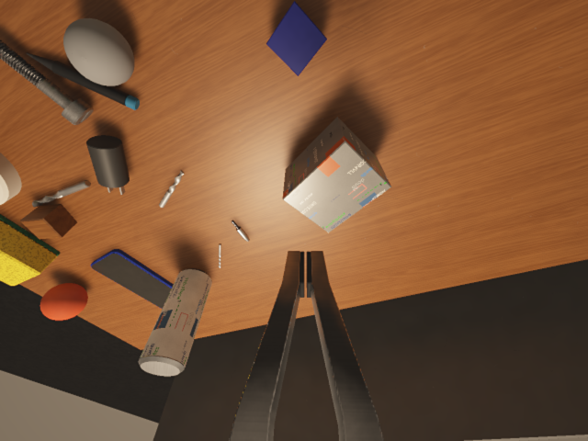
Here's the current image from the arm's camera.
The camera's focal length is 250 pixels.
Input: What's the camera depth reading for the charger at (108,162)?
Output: 24.7 cm
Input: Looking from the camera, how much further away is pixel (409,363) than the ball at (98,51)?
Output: 29.6 cm
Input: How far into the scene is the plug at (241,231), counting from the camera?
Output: 32.9 cm
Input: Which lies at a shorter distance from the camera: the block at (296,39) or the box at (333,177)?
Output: the block
